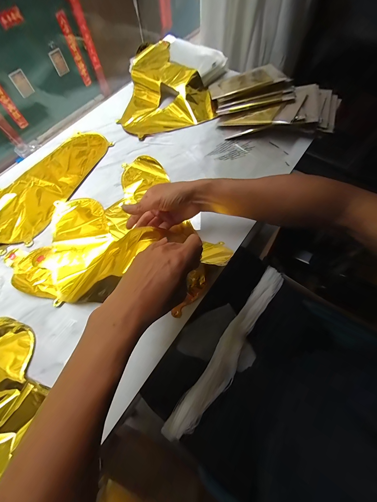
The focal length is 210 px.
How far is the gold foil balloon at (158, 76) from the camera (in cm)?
65.7
